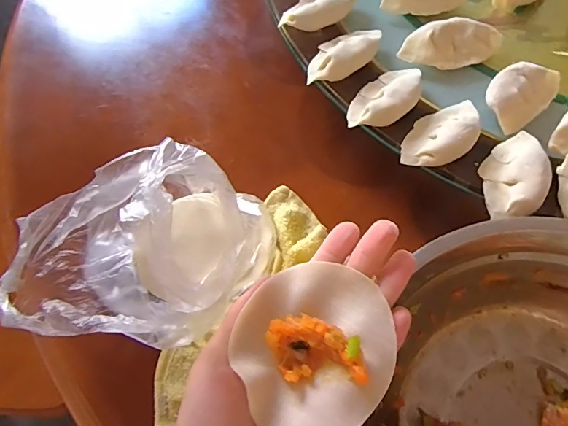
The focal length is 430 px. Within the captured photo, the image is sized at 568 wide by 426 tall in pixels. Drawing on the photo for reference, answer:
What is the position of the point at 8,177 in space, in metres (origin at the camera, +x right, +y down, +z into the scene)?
(-0.248, -0.032, 0.394)

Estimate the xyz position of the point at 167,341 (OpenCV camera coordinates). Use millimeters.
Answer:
(-74, 82, 275)

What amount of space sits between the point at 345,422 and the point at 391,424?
10.5 centimetres

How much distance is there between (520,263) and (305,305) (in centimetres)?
15.8

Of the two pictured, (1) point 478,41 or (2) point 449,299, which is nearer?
(2) point 449,299

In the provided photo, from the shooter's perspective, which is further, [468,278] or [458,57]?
[458,57]

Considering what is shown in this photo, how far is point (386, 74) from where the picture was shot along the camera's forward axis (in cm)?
33.5

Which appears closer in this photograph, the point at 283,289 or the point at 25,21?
the point at 283,289

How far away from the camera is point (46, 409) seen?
2.093 ft

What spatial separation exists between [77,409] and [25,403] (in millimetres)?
418

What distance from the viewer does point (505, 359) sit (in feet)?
0.941

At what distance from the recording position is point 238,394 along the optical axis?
0.191m

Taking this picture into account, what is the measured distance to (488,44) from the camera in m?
0.338

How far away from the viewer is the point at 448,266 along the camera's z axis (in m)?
0.263

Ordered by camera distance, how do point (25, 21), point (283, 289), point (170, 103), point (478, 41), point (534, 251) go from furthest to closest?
point (25, 21) → point (170, 103) → point (478, 41) → point (534, 251) → point (283, 289)

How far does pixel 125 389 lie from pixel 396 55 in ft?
1.075

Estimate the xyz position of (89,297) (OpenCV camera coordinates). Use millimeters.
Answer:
(-133, 58, 297)

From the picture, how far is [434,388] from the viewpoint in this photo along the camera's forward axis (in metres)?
0.288

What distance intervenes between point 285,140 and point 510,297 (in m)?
0.213

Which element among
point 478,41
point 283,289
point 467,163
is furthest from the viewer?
point 478,41

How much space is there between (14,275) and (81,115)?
17.8 cm

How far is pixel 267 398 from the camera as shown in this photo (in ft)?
0.637

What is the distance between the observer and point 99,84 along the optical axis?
16.40 inches
